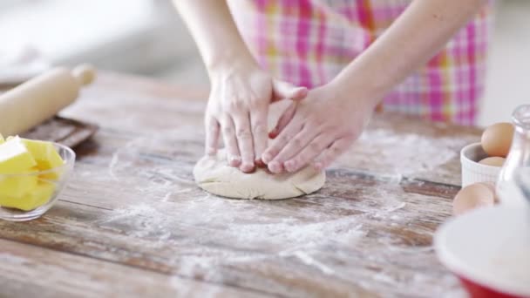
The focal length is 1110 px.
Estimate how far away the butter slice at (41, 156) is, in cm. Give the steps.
Opposite edges: (26, 139), (42, 171)
Real size ~ 4.7 cm
Size in the image = sqrt((42 - 26)**2 + (171 - 139)**2) = 36 px
Distance from the camera = focal length * real size / size in the image = 1110 * 4.7 / 36 = 144.9 cm
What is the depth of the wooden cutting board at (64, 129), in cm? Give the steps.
Opposite edges: (21, 135), (98, 127)
Real size ~ 12.2 cm
Size in the image = sqrt((98 - 21)**2 + (135 - 127)**2) = 77 px
Distance from the camera = focal length * real size / size in the image = 1110 * 12.2 / 77 = 175.9 cm
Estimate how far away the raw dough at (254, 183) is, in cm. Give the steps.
Opposite edges: (195, 164), (319, 189)
Real size ~ 17.3 cm
Size in the image = sqrt((319 - 195)**2 + (189 - 164)**2) = 126 px
Distance from the camera = focal length * real size / size in the image = 1110 * 17.3 / 126 = 152.4 cm
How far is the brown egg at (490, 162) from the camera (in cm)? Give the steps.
Opposite edges: (479, 161), (503, 164)
Real size ~ 3.2 cm
Size in the image = sqrt((503 - 479)**2 + (164 - 161)**2) = 24 px
Distance from the camera = focal length * real size / size in the image = 1110 * 3.2 / 24 = 148.0 cm
